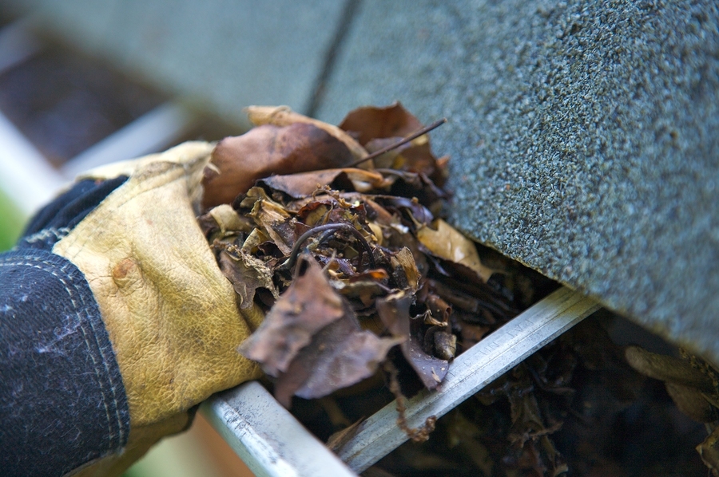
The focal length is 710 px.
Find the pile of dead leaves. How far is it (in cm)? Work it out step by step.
Location: (345, 250)
Edges: (249, 108), (443, 376)
Apparent size = sqrt((443 - 249)^2 + (376 - 108)^2) = 331 px
Real size: about 12.6 cm
Distance = focal length * real size / apparent size = 710 * 12.6 / 331 = 27.0 cm
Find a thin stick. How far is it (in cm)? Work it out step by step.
Location: (400, 142)
Edges: (346, 167), (446, 120)
Apparent size = sqrt((446 - 346)^2 + (167 - 120)^2) = 110 px
Real size: about 4.7 cm
Distance = focal length * real size / apparent size = 710 * 4.7 / 110 = 30.3 cm
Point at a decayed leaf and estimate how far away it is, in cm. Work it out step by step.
Location: (268, 158)
Edges: (204, 177), (337, 139)
Apparent size = sqrt((337 - 204)^2 + (177 - 139)^2) = 138 px
Real size: about 5.6 cm
Distance = focal length * real size / apparent size = 710 * 5.6 / 138 = 28.8 cm
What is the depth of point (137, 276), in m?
0.26
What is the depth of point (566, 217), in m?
0.26
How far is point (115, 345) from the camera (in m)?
0.25
